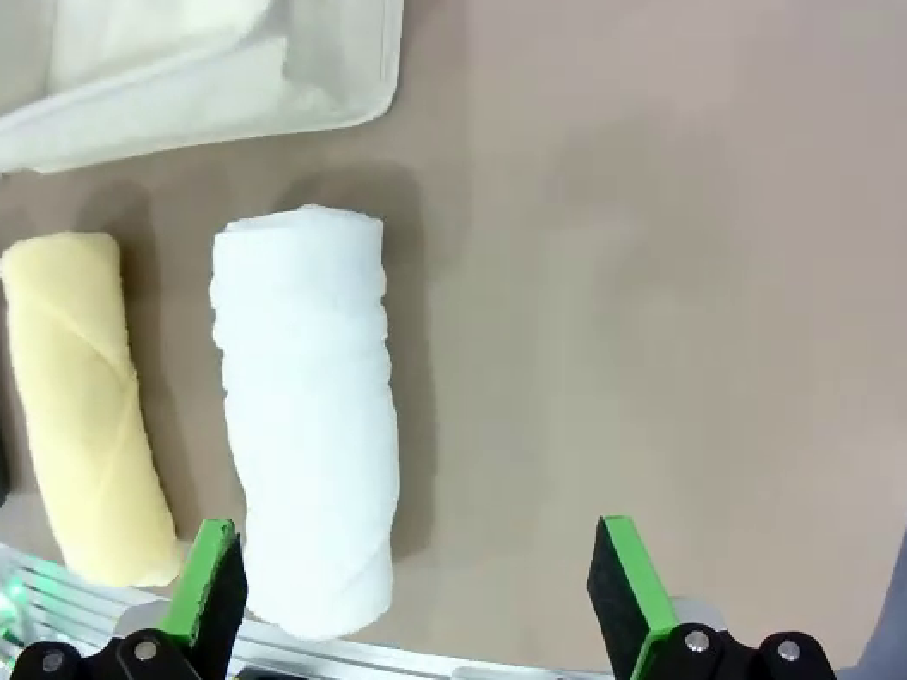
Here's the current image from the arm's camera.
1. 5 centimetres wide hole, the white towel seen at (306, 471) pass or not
no
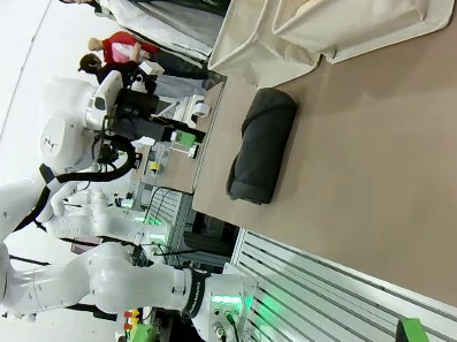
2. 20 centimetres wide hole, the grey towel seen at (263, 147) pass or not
yes
